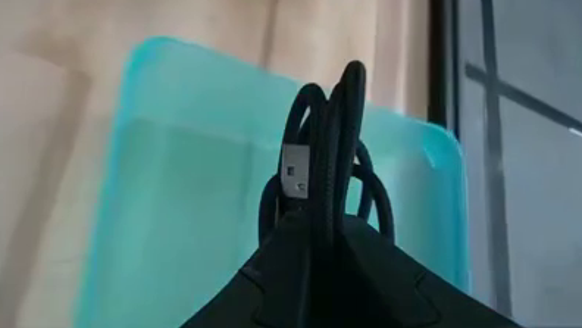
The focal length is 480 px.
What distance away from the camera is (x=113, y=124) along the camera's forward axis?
242 millimetres

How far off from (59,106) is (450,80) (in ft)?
0.891

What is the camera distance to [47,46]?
23.7 centimetres

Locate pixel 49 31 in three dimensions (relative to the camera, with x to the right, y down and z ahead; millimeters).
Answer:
(-123, -67, 239)

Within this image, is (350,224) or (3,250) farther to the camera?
(3,250)

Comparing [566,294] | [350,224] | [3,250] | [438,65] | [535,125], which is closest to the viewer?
[350,224]

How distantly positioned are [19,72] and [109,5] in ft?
0.204

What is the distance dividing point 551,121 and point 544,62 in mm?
269

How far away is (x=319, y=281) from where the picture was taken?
0.092 metres

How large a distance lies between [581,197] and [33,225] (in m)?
2.163

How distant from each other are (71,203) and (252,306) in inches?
7.28

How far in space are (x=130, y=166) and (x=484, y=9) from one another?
2.021 m

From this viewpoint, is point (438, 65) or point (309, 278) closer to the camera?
point (309, 278)

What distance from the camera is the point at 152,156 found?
9.74 inches

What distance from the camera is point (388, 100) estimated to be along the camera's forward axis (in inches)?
13.64

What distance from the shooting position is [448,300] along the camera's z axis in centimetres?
6.8

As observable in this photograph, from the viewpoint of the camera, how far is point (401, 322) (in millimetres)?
63

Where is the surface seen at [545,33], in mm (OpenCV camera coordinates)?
(1132, -581, 2126)

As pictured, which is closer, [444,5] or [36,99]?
[36,99]

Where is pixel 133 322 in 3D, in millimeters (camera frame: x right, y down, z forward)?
(-74, 74, 223)

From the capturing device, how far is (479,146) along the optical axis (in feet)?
5.687

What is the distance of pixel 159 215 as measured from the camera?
0.793 ft

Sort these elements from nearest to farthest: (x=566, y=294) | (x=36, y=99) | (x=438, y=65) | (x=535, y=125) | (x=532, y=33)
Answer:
(x=36, y=99) → (x=438, y=65) → (x=566, y=294) → (x=535, y=125) → (x=532, y=33)
